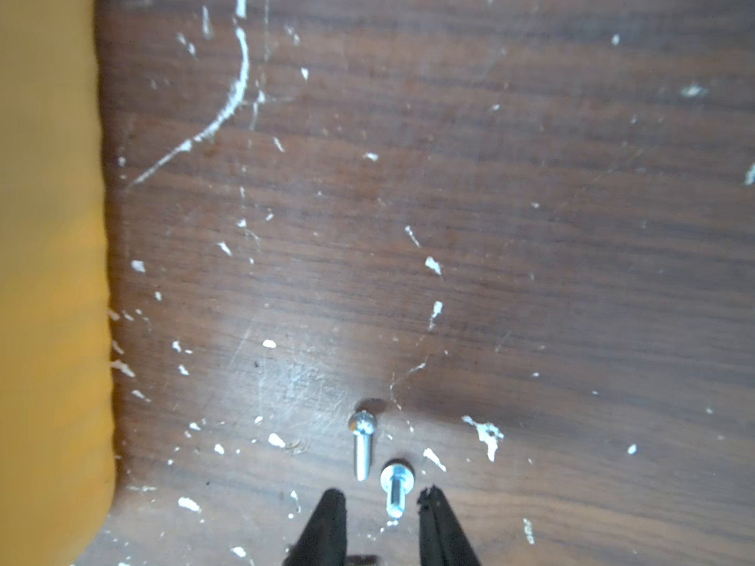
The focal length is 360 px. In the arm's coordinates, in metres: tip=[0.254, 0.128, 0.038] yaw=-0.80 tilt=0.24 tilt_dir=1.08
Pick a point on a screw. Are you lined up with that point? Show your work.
Screw: pixel (395, 478)
Going straight down, the gripper lands at: (385, 442)
Offset right in the image ≈ 0.004 m
Offset up in the image ≈ -0.011 m
Image right, in the arm's axes = (cos(yaw), sin(yaw)) = (cos(-0.80), sin(-0.80)) = (0.697, -0.717)
Image up, in the arm's axes = (-sin(yaw), cos(yaw)) = (0.717, 0.697)
Move = offset right × image right + offset up × image up = 0.004 × (0.697, -0.717) + (-0.011) × (0.717, 0.697) = (-0.005, -0.011) m
New position = tip + move = (0.254, 0.128) + (-0.005, -0.011) = (0.249, 0.117) m
Distance to move = √((-0.005)² + (-0.011)²) = 0.012 m
Lined up (within 0.02 m)? 0.012 < 0.02, so yes
